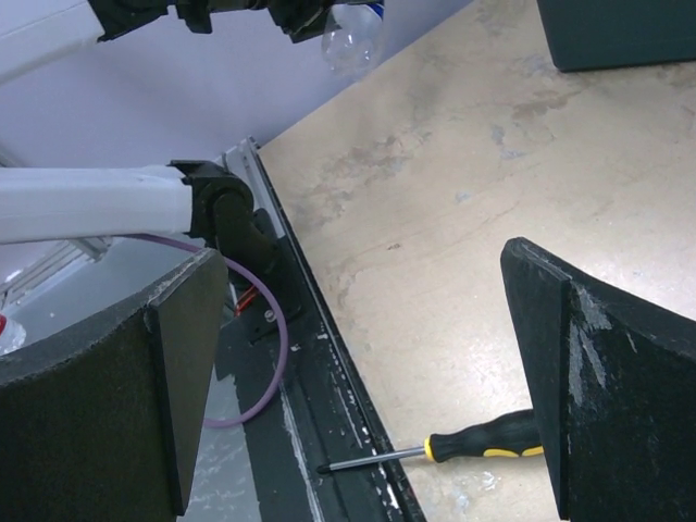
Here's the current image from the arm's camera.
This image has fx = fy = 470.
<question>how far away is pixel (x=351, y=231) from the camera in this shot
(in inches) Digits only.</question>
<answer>21.7</answer>
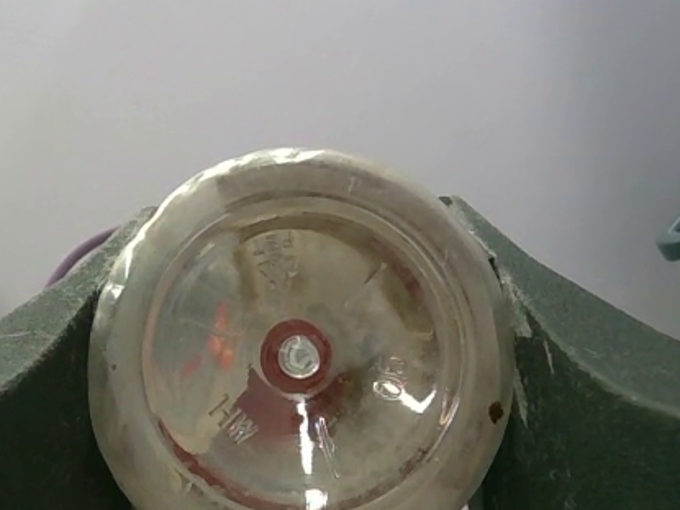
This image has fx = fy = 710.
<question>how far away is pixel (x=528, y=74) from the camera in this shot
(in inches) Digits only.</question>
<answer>27.1</answer>
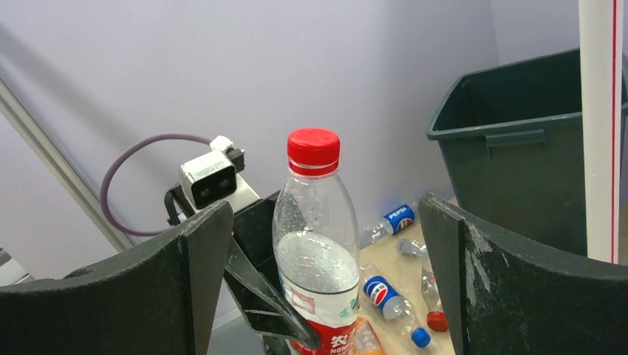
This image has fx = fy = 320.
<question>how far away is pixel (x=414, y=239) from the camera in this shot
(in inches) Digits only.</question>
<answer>34.1</answer>
